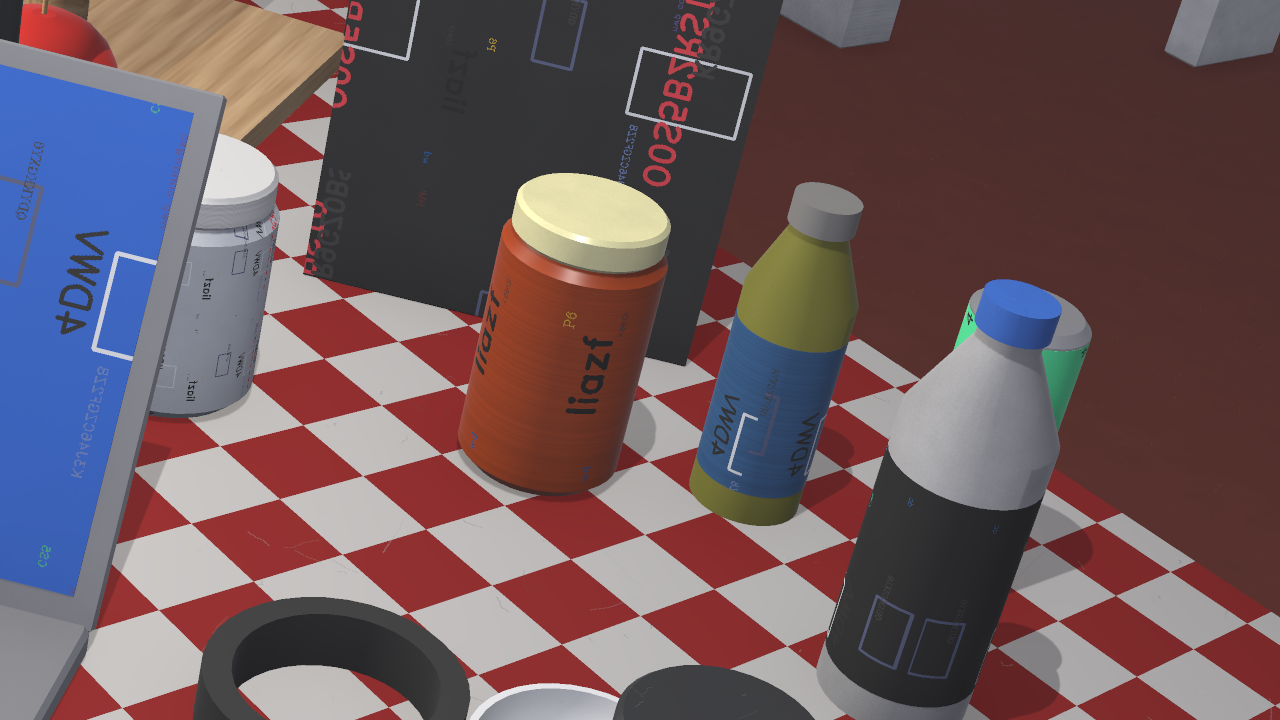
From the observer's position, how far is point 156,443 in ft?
3.30

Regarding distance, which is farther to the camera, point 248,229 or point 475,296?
point 475,296

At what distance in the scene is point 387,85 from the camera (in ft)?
3.66

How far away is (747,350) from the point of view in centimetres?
102.3

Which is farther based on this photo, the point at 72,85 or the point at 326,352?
the point at 326,352

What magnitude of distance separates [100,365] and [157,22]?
537 mm

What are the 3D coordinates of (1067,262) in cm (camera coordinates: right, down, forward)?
(54.2, -12.4, 300.9)

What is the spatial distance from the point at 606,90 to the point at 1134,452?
160.4 centimetres

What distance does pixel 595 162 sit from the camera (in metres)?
1.12

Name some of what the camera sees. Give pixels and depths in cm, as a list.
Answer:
- bottle [947,519]: 89.5 cm

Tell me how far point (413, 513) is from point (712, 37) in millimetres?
264

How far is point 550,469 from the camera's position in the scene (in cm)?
102.5

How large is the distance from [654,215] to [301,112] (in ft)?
1.27

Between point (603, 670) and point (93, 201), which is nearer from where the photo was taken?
point (93, 201)

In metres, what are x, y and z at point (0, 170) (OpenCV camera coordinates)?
(-0.233, -0.069, 0.864)

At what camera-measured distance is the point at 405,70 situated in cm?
111.2

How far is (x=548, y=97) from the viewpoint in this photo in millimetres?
1112

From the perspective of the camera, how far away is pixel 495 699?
86.6 cm
